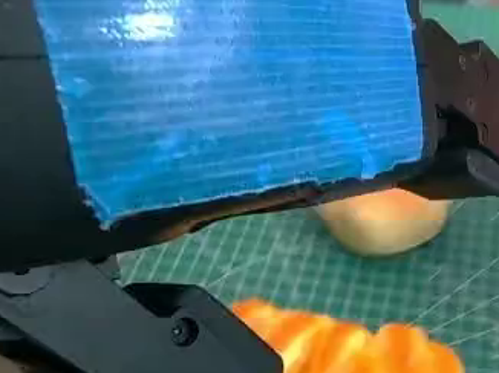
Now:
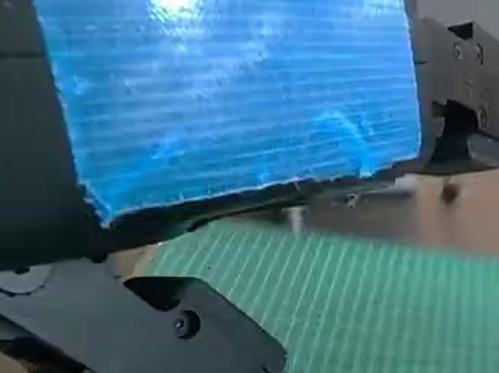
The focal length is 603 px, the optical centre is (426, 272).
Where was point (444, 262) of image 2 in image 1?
out of view
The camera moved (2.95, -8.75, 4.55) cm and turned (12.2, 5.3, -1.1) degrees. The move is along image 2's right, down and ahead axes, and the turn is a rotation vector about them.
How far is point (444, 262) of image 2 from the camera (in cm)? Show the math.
In image 1: out of view, so can't triangulate
Depth by eye ≈ 48.1 cm
